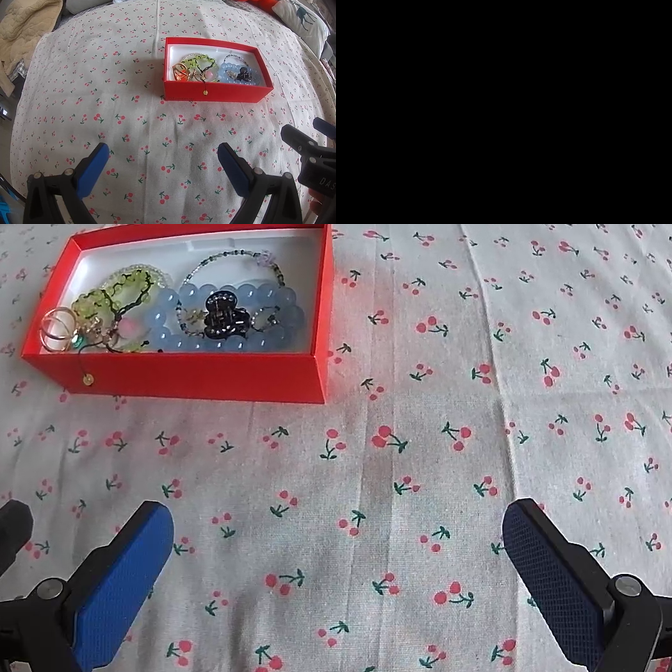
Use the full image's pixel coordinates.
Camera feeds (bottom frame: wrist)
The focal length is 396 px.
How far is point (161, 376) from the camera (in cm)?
18.8
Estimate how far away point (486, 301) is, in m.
0.234
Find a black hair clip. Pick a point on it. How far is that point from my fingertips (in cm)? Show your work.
Where the fingertips would meet: pixel (342, 499), depth: about 12.9 cm
Black hair clip: pixel (223, 318), depth: about 18.1 cm
Ahead = object depth - fingertip depth = 18.1 - 12.9 = 5.2 cm
Right of the fingertips: about -5.7 cm
Down from the fingertips: about -7.1 cm
Distance = sqrt(ahead^2 + right^2 + down^2) = sqrt(5.2^2 + (-5.7)^2 + (-7.1)^2) = 10.5 cm
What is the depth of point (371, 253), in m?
0.250
